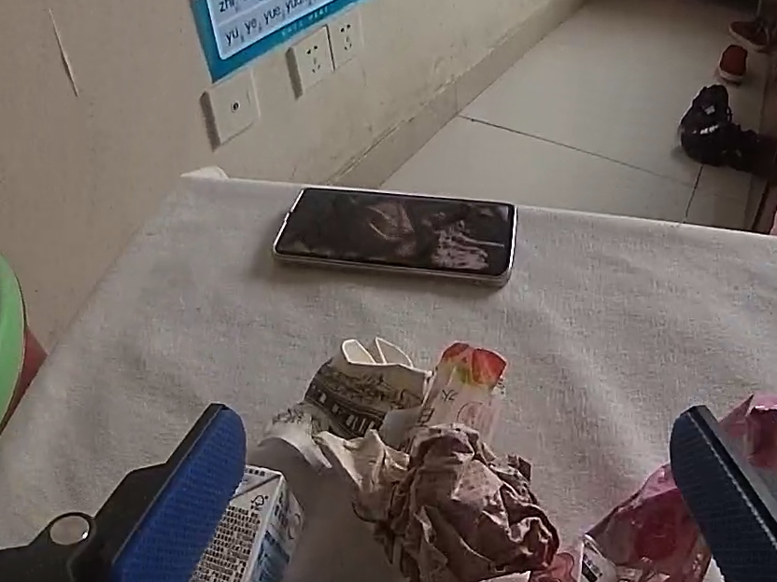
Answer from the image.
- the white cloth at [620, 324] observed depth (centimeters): 34.0
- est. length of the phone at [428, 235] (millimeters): 161
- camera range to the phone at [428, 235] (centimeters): 38.7
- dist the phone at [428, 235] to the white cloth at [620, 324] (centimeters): 14.0
